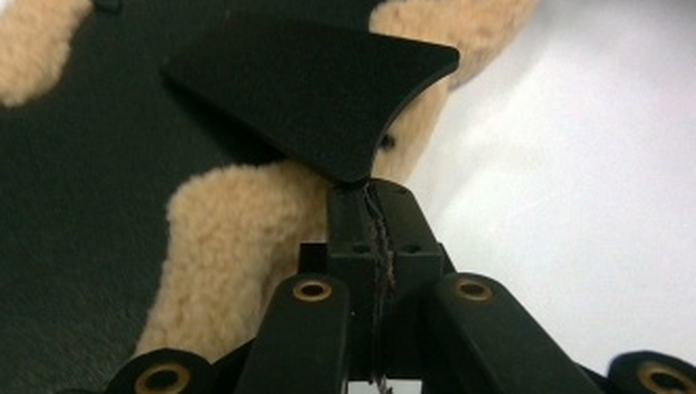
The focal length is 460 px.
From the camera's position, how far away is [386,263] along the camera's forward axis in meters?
0.077

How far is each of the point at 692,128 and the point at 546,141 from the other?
0.059 metres

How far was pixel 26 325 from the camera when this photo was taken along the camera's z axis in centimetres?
9.0

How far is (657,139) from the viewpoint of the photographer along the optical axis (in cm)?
16.9

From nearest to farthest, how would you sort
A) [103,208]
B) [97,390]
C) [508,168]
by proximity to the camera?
[97,390] < [103,208] < [508,168]

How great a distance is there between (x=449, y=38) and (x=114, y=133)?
0.101m

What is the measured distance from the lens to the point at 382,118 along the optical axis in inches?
3.64

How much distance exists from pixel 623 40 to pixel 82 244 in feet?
0.703

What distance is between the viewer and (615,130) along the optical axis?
170 mm

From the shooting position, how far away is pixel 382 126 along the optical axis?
0.300 ft

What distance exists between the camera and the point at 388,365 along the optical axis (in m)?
0.078

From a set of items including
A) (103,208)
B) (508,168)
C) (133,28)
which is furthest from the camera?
(508,168)

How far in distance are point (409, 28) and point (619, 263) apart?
96mm

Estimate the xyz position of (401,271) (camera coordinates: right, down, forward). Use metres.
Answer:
(0.009, 0.012, 0.076)

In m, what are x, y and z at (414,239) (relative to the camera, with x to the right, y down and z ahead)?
(0.011, 0.007, 0.080)

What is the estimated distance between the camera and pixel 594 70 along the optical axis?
0.185 meters

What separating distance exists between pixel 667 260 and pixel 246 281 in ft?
0.422

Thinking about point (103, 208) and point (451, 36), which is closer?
point (103, 208)

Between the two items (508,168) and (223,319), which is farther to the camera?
(508,168)

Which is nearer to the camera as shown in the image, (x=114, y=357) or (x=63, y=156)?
(x=114, y=357)

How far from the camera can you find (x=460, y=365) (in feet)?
0.202

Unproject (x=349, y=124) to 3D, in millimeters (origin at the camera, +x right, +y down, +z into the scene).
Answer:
(0, -15, 93)
